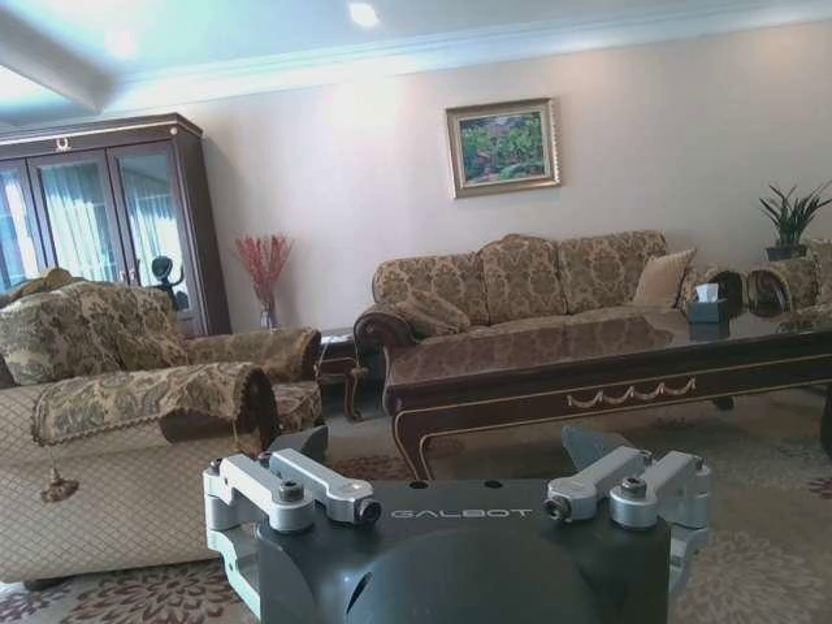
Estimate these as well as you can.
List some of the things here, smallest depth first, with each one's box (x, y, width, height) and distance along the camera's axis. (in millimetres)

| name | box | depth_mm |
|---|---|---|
| floral rug | [0, 391, 832, 233] | 1359 |
| patterned sofa | [0, 282, 321, 300] | 1430 |
| blue tissue box | [688, 299, 41, 25] | 2113 |
| wooden side table | [317, 328, 50, 93] | 3059 |
| beige pillow | [394, 290, 78, 47] | 3071 |
| beige pillow | [632, 248, 65, 60] | 3216 |
| dark wood cabinet | [0, 114, 230, 221] | 3346 |
| patterned sofa | [355, 230, 390, 120] | 3533 |
| green potted plant | [759, 181, 73, 80] | 3634 |
| glass vase | [260, 302, 17, 28] | 3660 |
| red dried flowers | [235, 235, 57, 76] | 3713 |
| framed painting | [446, 99, 114, 99] | 3748 |

